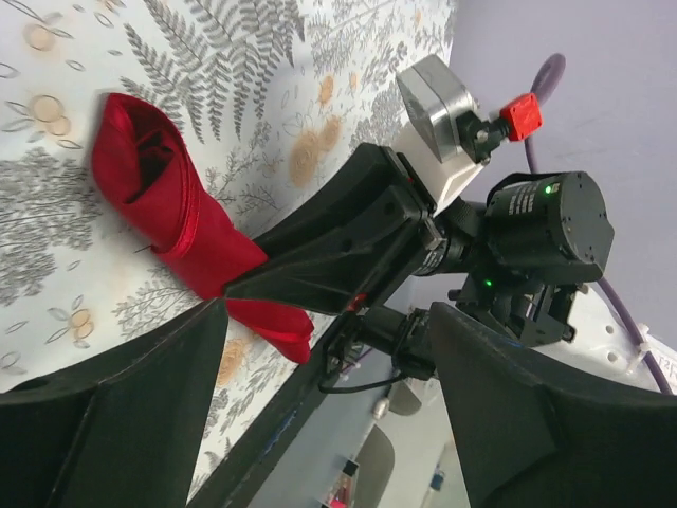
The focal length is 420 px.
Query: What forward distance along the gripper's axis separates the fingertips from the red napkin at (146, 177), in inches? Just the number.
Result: 2.5
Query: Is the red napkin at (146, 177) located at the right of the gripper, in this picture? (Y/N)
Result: N.
